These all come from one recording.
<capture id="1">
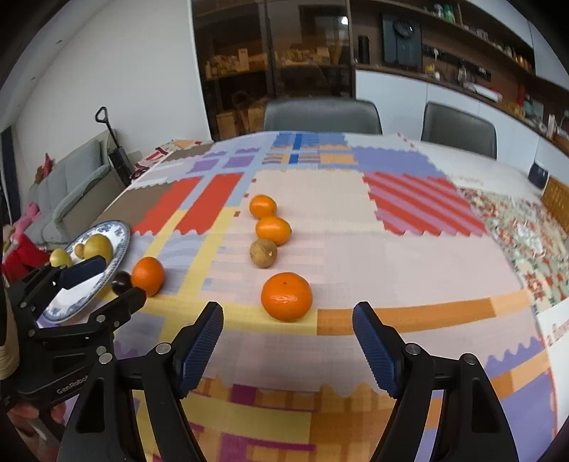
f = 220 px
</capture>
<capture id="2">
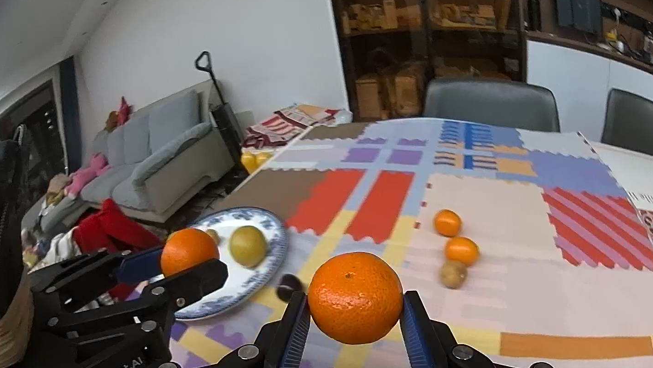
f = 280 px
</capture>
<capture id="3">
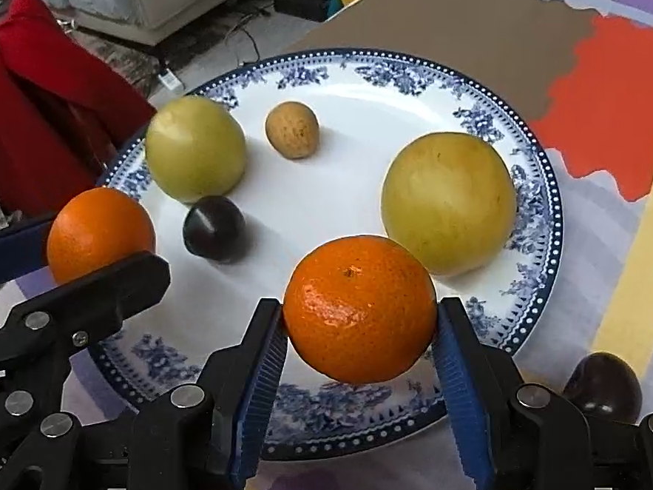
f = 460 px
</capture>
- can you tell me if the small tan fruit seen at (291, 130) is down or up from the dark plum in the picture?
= up
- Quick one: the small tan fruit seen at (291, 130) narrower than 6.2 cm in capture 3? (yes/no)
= Yes.
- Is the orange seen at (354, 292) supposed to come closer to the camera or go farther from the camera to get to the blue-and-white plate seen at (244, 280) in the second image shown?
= farther
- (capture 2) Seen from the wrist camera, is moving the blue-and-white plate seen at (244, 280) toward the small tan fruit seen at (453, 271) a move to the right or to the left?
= right
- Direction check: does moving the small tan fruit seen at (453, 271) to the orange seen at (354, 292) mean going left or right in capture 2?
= left
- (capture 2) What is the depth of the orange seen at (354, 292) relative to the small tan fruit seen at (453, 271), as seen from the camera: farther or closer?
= closer
